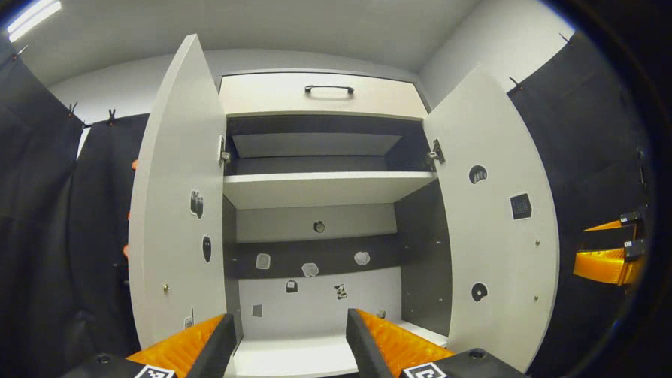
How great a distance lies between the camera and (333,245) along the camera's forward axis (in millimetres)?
691

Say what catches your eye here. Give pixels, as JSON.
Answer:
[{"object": "shoe cabinet", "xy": [325, 195]}]

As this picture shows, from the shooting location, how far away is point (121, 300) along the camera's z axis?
51.8 centimetres

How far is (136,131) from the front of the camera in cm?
73.9

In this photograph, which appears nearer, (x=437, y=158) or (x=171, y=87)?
(x=171, y=87)

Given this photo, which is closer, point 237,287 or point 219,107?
point 219,107

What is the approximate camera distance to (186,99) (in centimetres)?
22.8

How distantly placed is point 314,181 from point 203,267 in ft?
0.907

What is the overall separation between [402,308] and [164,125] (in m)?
0.810

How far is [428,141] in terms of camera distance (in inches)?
21.09

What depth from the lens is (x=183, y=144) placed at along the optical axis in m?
0.227

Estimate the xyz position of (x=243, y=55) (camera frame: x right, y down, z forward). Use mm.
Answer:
(-693, -1300, 1635)

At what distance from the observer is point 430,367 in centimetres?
6.2

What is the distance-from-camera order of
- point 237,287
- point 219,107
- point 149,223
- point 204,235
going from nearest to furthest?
1. point 149,223
2. point 204,235
3. point 219,107
4. point 237,287

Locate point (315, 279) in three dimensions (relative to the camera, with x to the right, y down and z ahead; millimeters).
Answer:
(-52, 299, 658)

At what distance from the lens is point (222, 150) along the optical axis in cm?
42.4

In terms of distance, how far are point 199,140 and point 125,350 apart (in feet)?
3.251

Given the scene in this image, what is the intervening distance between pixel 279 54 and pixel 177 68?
192.2 centimetres
